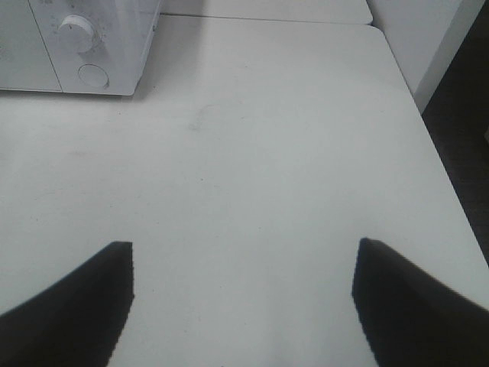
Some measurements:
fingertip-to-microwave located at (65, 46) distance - 43 centimeters
